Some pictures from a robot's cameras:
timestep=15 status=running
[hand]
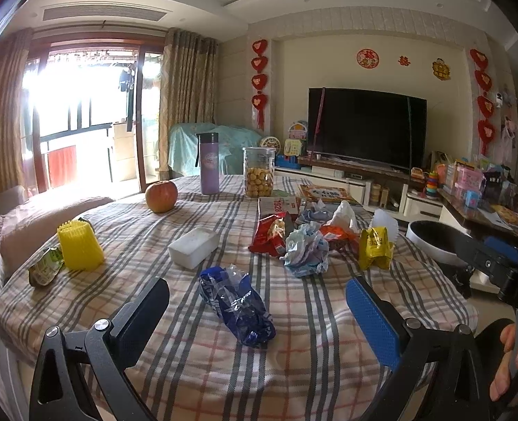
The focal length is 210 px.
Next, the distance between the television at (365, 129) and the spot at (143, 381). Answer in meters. 2.05 meters.
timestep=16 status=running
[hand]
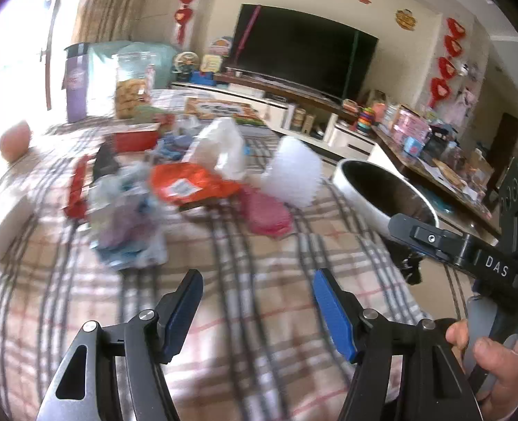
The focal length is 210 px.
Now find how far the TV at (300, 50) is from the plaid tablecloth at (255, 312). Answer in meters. 1.83 meters.
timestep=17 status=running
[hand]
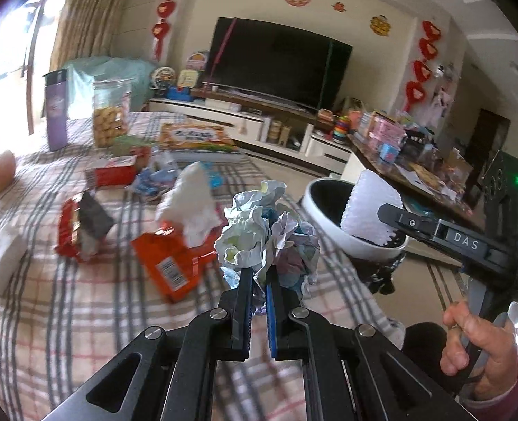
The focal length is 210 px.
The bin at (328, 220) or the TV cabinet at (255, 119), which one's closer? The bin.
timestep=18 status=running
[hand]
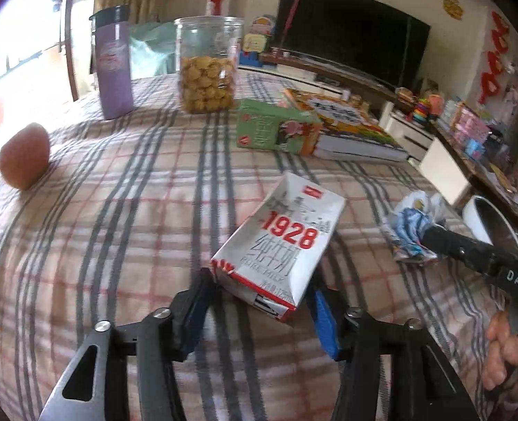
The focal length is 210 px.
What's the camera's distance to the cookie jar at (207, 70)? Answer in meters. 0.23 meters.
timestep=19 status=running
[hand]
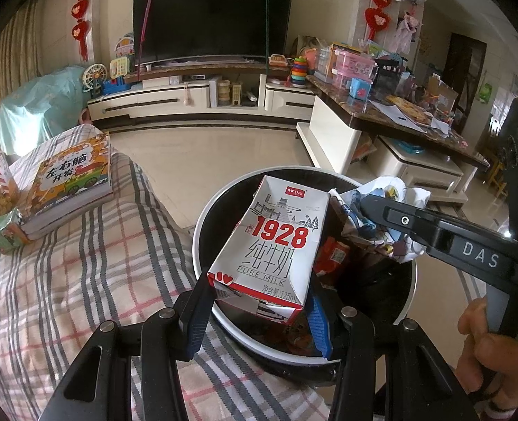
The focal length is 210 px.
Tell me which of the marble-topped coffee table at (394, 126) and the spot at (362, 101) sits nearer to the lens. The marble-topped coffee table at (394, 126).
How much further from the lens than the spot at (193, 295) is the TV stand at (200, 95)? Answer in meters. 1.20 meters.
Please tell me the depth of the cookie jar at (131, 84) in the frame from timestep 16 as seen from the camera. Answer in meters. 0.31 meters.
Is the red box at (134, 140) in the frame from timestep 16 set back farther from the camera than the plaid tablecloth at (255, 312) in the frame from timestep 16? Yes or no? Yes.
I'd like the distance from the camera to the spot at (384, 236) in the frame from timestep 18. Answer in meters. 0.14 meters.
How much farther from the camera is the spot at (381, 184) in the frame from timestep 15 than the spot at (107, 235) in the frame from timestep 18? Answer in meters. 1.58 meters.
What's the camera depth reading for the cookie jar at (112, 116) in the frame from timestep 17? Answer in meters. 0.33 meters.
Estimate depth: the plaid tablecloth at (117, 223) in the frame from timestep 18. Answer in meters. 0.12 meters.
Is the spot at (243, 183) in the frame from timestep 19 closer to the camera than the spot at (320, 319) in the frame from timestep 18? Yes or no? No.
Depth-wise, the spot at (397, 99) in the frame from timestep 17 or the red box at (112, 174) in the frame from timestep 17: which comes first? The red box at (112, 174) in the frame from timestep 17.
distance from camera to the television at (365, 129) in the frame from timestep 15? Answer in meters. 1.64 meters.
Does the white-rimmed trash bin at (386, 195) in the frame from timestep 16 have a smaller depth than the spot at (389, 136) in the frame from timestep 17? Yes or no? Yes.
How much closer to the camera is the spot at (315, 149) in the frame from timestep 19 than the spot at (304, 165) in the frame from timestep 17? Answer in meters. 0.67 meters.
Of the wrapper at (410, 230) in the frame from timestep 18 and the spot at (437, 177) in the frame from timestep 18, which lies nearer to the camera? The wrapper at (410, 230) in the frame from timestep 18.
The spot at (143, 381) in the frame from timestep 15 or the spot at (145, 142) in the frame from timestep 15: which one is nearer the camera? The spot at (143, 381) in the frame from timestep 15.
